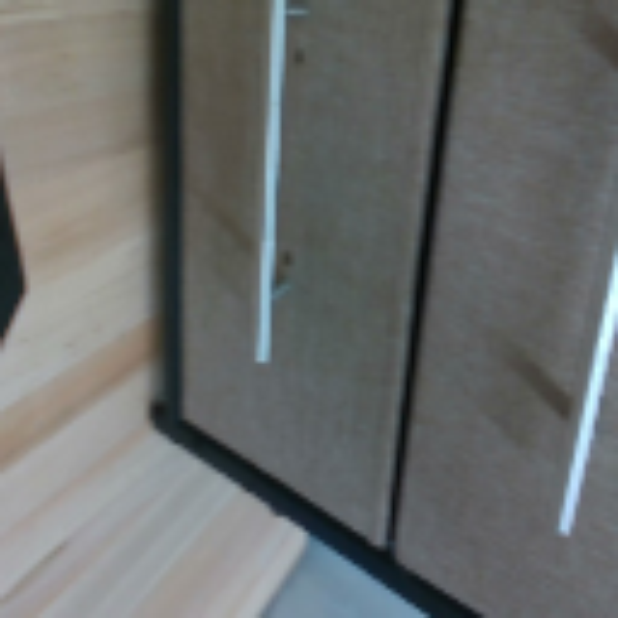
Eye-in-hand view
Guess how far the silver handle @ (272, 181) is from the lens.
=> ~41.7 centimetres
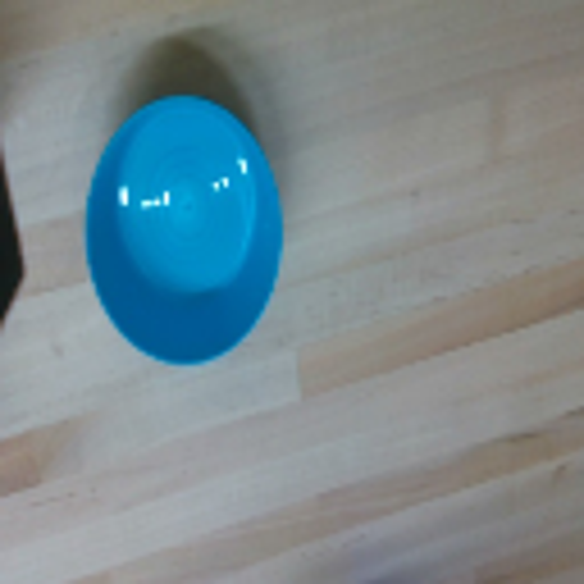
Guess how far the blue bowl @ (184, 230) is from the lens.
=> ~37.7 centimetres
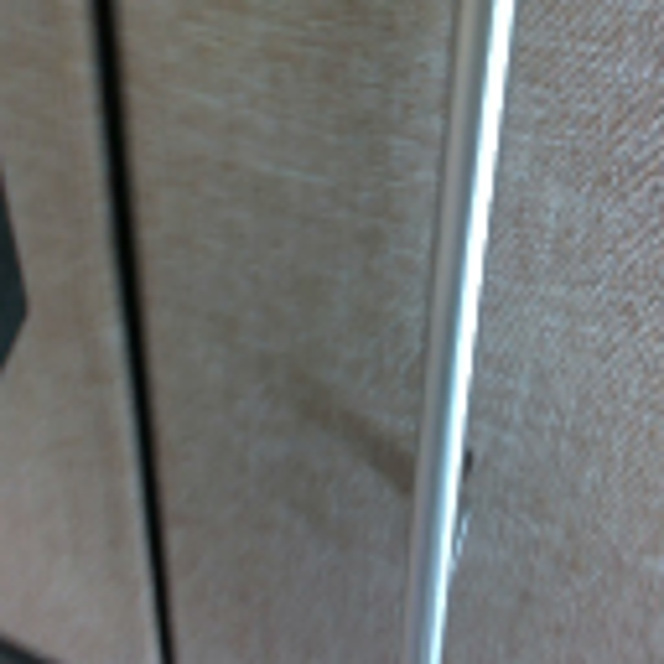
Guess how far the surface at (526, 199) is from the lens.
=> ~15.8 centimetres
